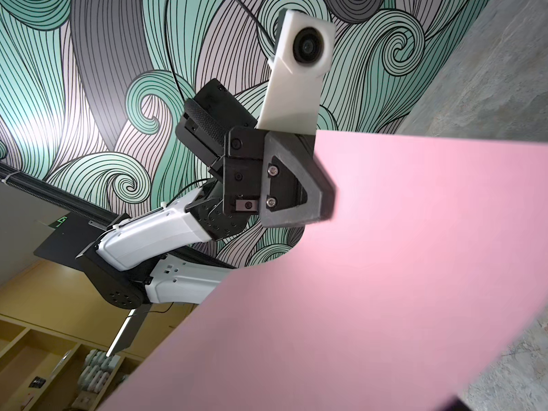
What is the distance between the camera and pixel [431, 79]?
Approximately 0.546 m.
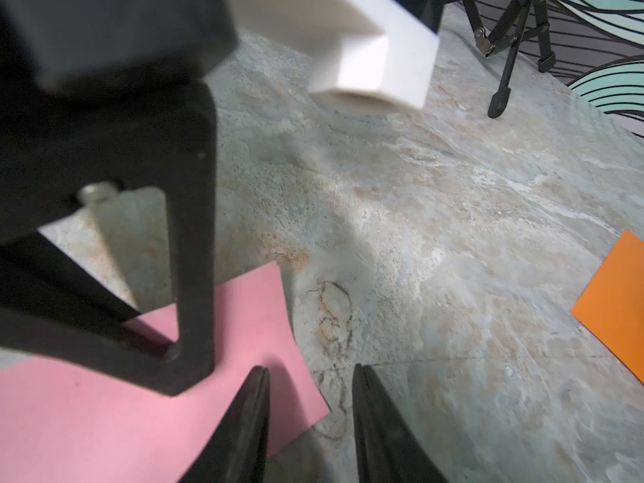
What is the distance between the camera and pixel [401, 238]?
Approximately 0.153 m.
